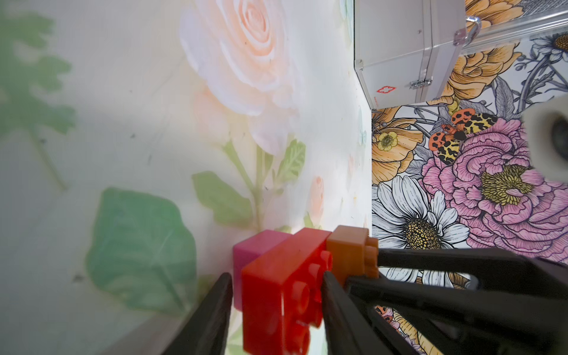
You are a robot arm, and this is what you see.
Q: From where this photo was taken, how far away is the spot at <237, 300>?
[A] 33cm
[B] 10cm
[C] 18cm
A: B
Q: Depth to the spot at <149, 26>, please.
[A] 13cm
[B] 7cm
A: B
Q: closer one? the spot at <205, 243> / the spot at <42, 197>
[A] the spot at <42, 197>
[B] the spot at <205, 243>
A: A
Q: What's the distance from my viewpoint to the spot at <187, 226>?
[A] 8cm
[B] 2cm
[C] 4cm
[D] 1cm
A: A
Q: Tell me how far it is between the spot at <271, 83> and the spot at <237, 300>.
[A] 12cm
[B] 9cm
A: A
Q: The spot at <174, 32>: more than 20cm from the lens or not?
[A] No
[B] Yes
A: A
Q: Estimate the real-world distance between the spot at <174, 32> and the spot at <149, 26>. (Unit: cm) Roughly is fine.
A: 1cm
